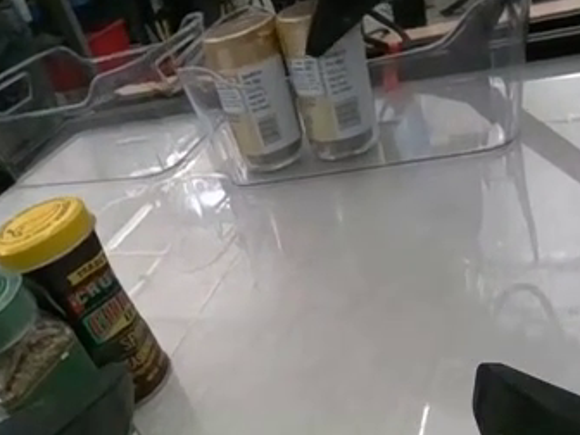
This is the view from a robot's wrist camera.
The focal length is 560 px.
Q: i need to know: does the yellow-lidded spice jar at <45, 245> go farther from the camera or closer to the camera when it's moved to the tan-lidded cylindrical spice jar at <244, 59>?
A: Farther
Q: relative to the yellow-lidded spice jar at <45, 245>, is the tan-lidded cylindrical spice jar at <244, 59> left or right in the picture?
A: Right
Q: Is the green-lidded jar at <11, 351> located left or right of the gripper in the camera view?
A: Left
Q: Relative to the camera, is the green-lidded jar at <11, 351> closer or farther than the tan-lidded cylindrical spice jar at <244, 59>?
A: Closer
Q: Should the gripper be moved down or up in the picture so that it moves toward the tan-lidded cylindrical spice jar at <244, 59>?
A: Up
